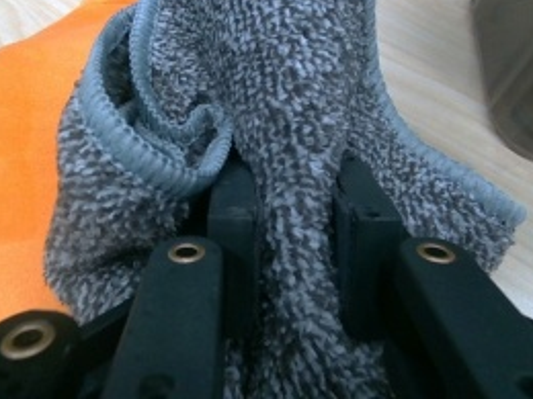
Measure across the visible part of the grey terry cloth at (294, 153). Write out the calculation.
Real span ≈ 9.8 cm
Edges: (93, 50), (499, 258)
Apparent span = √((499 − 93)² + (258 − 50)²) = 456 px
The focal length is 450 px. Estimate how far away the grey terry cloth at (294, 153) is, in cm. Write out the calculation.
Depth = focal length × real span ÷ apparent span = 450 × 9.8 ÷ 456 = 9.7 cm
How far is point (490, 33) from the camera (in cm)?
22.6
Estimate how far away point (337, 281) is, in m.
0.078
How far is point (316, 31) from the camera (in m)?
0.087
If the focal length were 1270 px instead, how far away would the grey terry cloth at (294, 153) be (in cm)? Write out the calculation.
Depth = focal length × real span ÷ apparent span = 1270 × 9.8 ÷ 456 = 27.3 cm
